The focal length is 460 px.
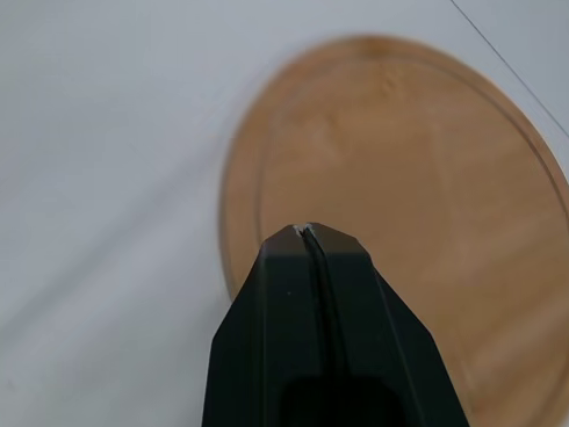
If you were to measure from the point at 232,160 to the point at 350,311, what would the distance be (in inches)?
4.91

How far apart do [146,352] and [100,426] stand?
2.6cm

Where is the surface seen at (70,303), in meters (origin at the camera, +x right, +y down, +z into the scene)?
(-0.072, 0.030, 0.151)

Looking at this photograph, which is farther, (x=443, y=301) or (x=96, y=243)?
(x=443, y=301)

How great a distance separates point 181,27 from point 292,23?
0.178 ft

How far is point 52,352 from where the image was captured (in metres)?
0.146

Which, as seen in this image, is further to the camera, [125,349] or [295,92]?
[295,92]

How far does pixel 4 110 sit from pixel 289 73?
11.5 centimetres

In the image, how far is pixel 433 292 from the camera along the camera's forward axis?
0.197 metres

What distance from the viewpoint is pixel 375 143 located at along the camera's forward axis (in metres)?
0.206

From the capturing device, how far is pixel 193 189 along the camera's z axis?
0.177 metres

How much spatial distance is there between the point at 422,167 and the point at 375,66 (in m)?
0.054

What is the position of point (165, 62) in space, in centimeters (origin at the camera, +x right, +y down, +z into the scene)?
(-5.0, -6.3, 18.5)

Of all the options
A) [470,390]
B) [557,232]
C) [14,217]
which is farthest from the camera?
[557,232]

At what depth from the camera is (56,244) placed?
154mm

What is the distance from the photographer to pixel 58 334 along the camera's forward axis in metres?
0.148

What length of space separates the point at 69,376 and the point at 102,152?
0.258 feet

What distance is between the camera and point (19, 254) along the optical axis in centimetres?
14.9

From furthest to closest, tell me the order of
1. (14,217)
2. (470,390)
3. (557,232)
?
(557,232) > (470,390) > (14,217)

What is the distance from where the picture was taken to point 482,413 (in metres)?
0.189

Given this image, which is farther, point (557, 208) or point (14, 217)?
point (557, 208)

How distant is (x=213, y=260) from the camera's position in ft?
0.569

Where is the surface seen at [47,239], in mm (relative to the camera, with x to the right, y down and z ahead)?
(-82, 9, 153)
